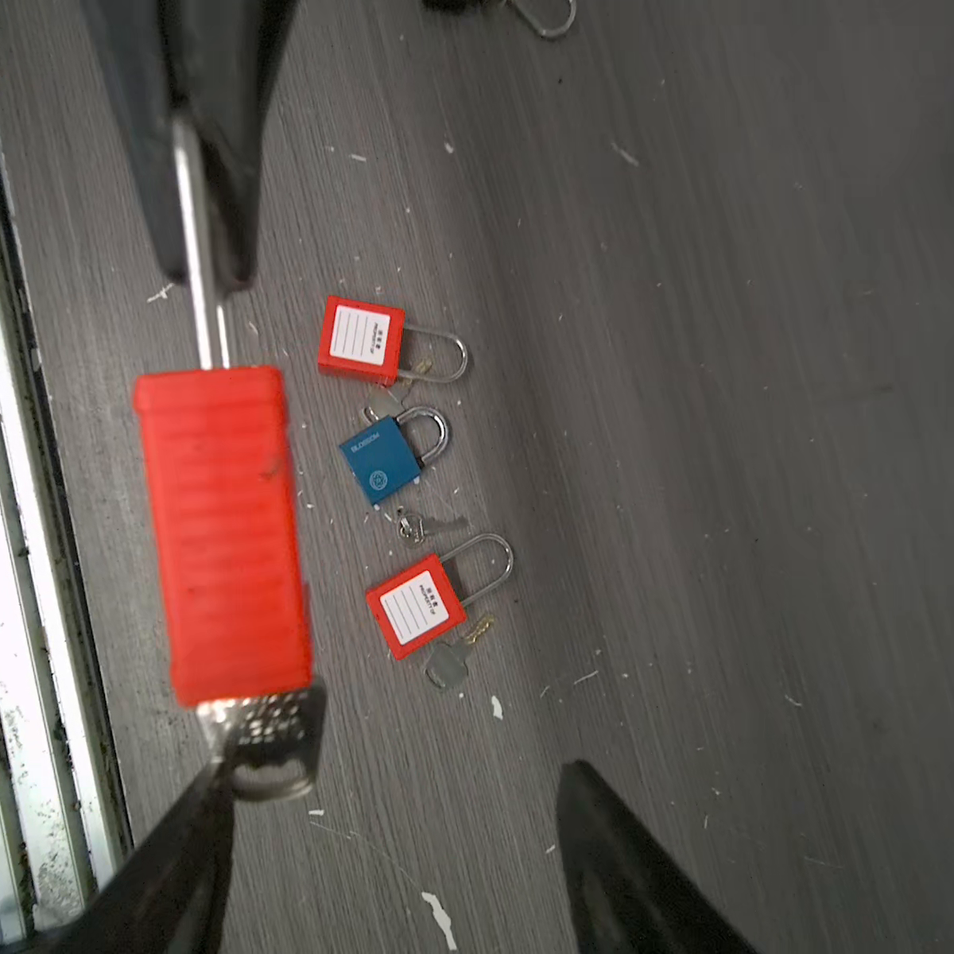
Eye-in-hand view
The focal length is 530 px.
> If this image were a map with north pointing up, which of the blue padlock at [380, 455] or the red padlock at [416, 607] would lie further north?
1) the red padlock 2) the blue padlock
2)
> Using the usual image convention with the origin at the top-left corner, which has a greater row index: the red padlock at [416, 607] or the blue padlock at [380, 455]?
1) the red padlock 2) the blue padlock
1)
